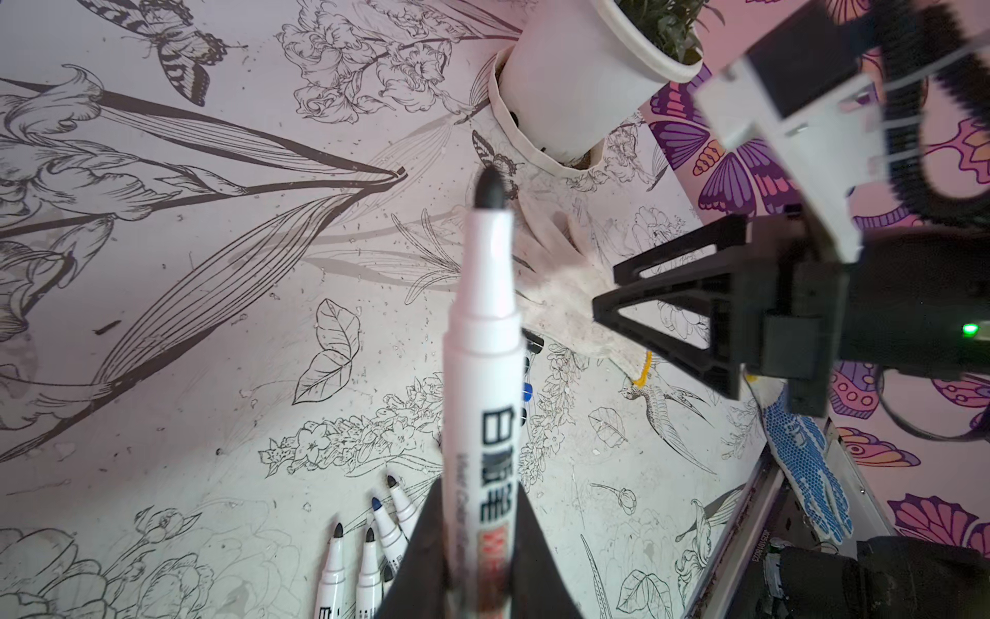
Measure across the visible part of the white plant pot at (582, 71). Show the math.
True size: about 13.1 cm
Edges: (520, 36), (632, 113)
Size in pixels = sqrt((632 - 520)^2 + (113 - 36)^2) = 136 px
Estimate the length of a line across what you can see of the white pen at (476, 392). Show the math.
True size: about 1.3 cm
Edges: (444, 391), (521, 394)
Size in pixels = sqrt((521 - 444)^2 + (394 - 391)^2) = 77 px
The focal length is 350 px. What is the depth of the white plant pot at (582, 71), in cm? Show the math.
Distance from the camera = focal length * true size / size in pixels = 350 * 13.1 / 136 = 33.7 cm
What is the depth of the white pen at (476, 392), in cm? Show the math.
Distance from the camera = focal length * true size / size in pixels = 350 * 1.3 / 77 = 5.9 cm
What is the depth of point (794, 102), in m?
0.133
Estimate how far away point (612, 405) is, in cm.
33.2
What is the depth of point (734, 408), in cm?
42.7
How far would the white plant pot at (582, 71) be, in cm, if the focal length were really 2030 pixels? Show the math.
Distance from the camera = focal length * true size / size in pixels = 2030 * 13.1 / 136 = 195.5 cm
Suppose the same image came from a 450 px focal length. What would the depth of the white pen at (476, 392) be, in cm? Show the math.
Distance from the camera = focal length * true size / size in pixels = 450 * 1.3 / 77 = 7.6 cm
